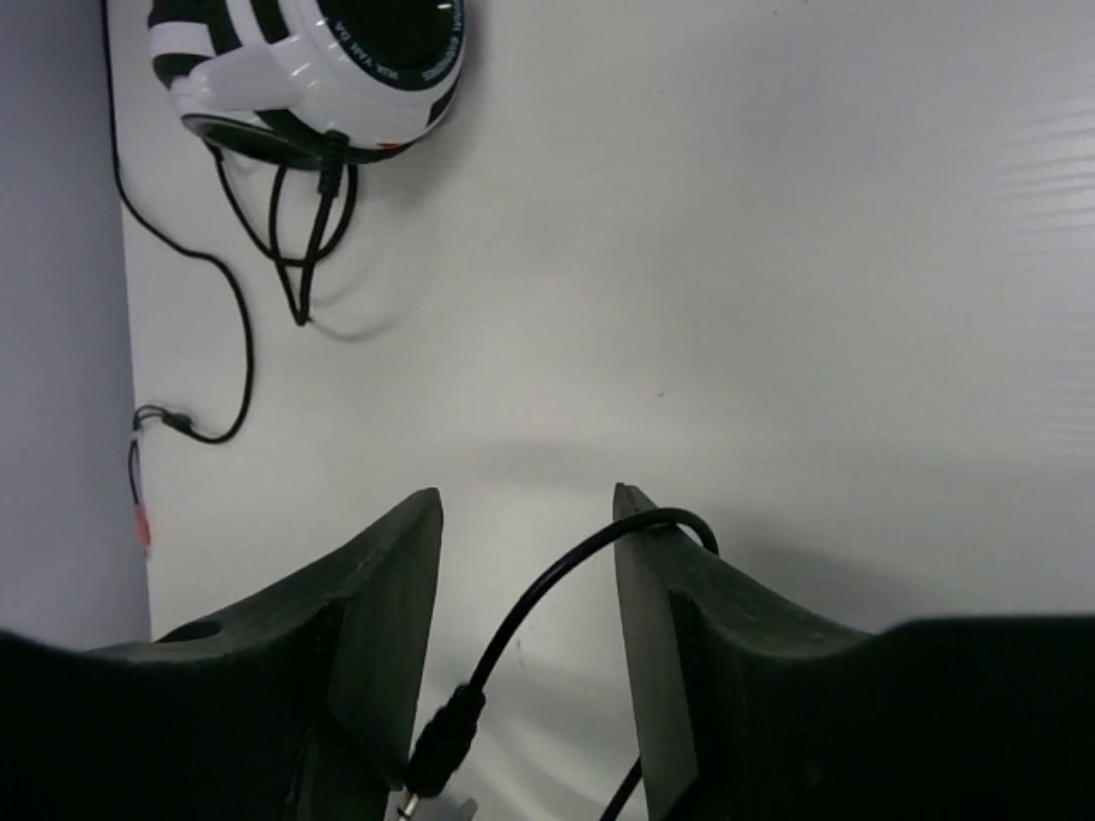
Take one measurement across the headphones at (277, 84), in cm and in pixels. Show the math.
Physical size ~ 12.3 cm
Opposite edges: (165, 84), (455, 84)
Size in the image = 455 - 165 = 290 px
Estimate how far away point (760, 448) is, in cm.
22.2
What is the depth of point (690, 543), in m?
0.108
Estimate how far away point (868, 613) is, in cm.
20.4
